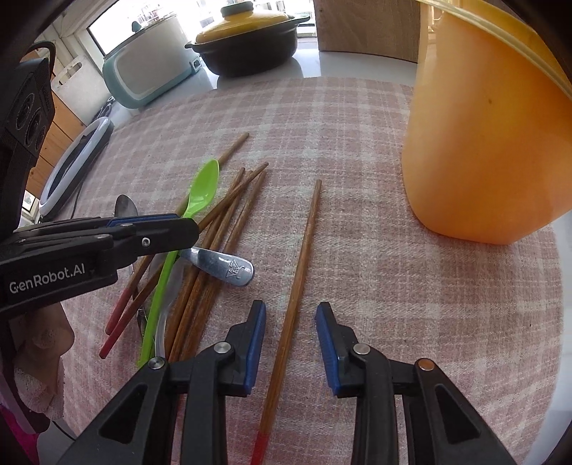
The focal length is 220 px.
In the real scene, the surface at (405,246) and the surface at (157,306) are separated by 17.5 centimeters, point to point.
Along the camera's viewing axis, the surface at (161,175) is 19.3 centimeters out.
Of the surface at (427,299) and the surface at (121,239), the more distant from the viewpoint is the surface at (427,299).
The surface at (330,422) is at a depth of 10.1 centimeters.
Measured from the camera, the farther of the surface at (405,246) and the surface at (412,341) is the surface at (405,246).
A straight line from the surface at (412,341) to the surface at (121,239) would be 16.5 centimeters long.
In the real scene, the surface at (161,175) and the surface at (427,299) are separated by 25.8 centimeters, point to point.
